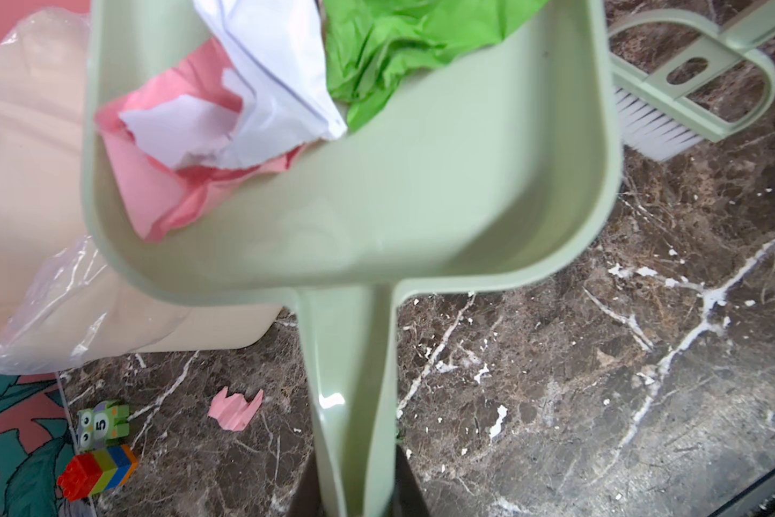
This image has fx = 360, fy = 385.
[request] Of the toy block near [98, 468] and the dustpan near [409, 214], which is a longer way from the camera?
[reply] toy block
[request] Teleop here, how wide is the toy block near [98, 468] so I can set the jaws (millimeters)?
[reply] 47
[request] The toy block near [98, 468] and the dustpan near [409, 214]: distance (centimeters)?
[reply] 51.2
